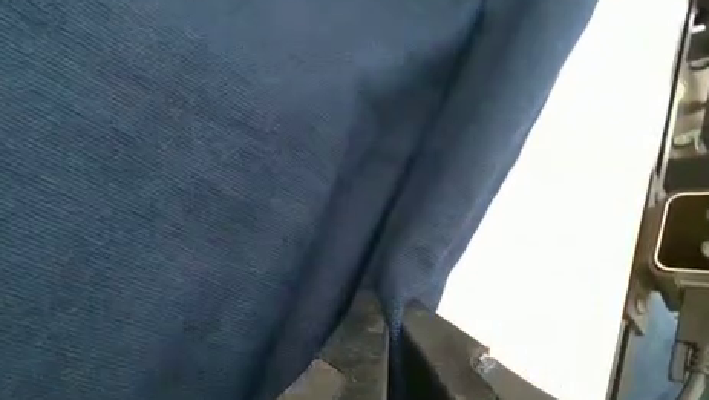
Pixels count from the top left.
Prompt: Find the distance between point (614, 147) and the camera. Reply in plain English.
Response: It's 9.0 in away.

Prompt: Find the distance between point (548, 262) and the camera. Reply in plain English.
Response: It's 7.2 in away.

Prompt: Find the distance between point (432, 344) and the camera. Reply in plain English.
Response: It's 3.0 in away.

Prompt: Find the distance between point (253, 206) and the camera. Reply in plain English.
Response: It's 4.0 in away.

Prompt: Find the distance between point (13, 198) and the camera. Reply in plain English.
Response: It's 2.9 in away.

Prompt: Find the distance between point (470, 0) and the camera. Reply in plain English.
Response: It's 6.0 in away.

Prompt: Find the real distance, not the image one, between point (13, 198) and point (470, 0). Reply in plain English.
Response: 5.2 in

